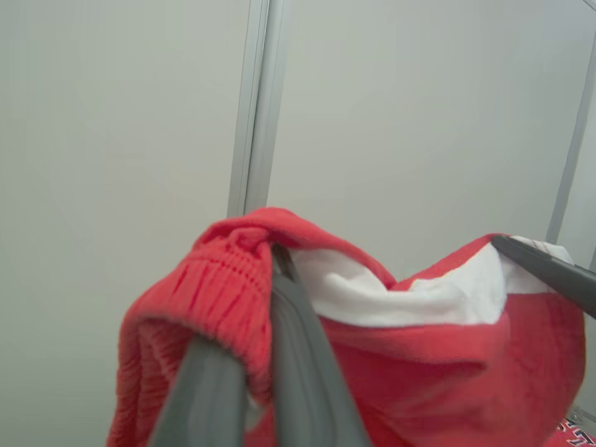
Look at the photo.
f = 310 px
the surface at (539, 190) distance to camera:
89.1 centimetres
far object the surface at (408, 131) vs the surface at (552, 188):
the surface at (552, 188)
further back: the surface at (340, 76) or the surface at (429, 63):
the surface at (429, 63)
